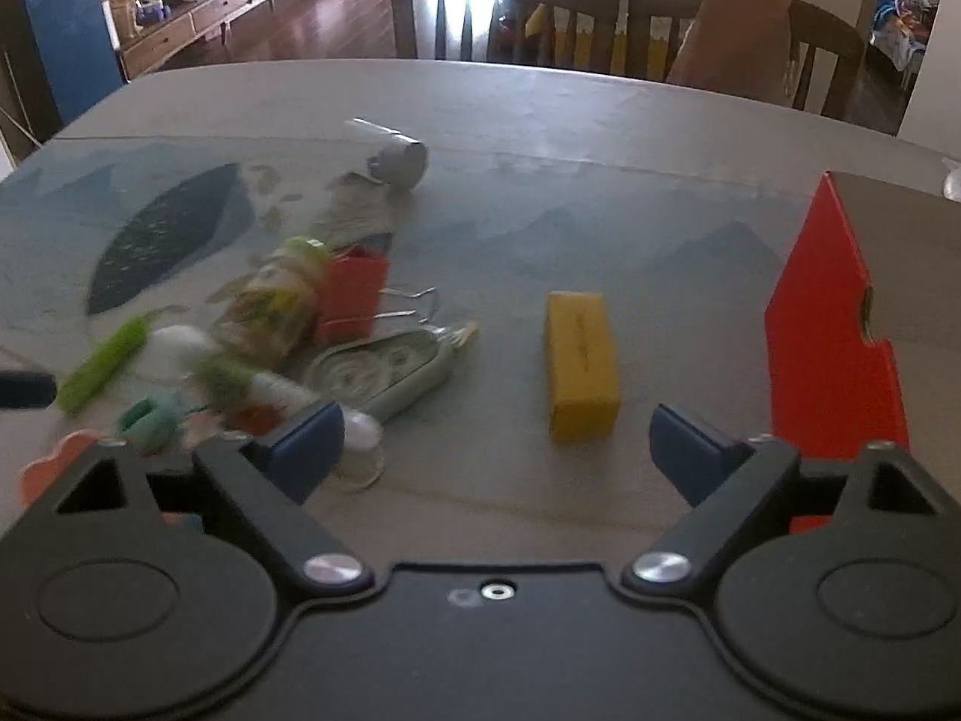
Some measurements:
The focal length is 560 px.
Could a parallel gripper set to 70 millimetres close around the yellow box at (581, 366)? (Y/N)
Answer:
Y
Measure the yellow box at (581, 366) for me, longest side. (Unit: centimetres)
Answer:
7.6 centimetres
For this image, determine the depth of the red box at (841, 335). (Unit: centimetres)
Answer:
19.8 centimetres
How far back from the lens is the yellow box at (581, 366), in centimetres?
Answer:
25.2 centimetres
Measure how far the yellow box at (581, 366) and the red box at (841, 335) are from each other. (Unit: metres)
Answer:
0.117 metres
